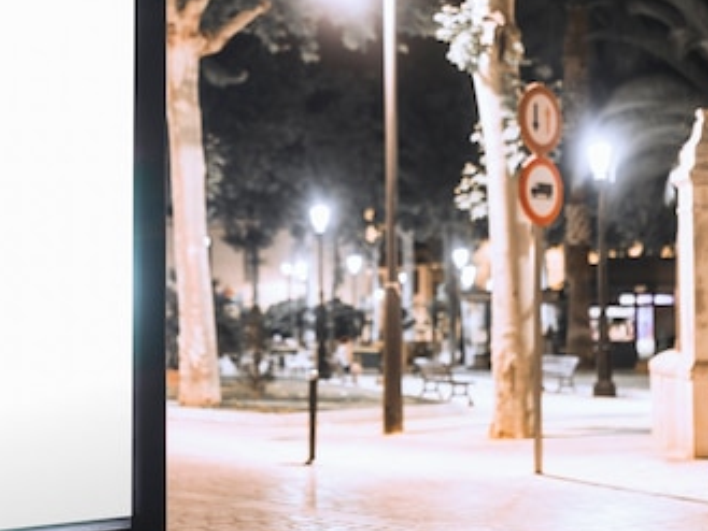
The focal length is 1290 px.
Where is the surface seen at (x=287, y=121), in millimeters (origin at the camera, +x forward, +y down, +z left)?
(39090, -4404, 2037)

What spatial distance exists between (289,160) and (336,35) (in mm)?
4453

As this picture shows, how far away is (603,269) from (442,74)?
16.5m

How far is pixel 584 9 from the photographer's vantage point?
33491mm

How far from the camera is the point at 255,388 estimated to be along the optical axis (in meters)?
24.3

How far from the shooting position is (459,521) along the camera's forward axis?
962cm

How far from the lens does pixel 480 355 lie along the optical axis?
40.3 meters

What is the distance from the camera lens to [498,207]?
15608mm

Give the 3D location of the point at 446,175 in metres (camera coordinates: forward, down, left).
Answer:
(41.53, -2.91, -2.96)

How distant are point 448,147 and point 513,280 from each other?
1020 inches

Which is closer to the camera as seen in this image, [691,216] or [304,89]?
[691,216]

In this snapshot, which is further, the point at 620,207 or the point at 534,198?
the point at 620,207

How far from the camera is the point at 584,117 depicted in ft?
109

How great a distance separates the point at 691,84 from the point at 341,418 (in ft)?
43.2

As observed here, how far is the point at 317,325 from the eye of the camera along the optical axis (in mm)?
32119

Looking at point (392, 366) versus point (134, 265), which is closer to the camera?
point (134, 265)

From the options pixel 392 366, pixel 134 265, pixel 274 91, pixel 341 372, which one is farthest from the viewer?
pixel 274 91

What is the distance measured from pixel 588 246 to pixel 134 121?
107 ft

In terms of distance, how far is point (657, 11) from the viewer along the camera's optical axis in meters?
28.3

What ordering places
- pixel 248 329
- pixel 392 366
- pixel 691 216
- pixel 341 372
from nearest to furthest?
pixel 691 216 < pixel 392 366 < pixel 248 329 < pixel 341 372

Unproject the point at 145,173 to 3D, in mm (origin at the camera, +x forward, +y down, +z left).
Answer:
(3481, -253, 570)

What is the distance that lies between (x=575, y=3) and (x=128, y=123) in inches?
1228

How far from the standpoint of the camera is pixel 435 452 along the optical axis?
14591mm
